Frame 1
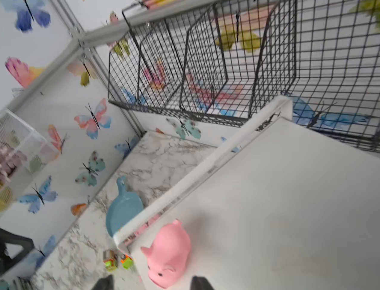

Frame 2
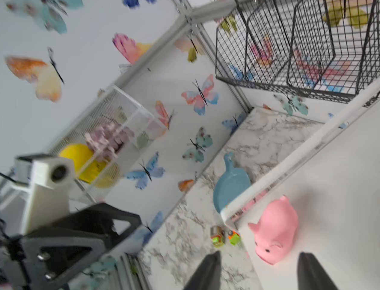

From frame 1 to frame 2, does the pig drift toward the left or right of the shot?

Right.

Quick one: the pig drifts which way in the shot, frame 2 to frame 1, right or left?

Left.

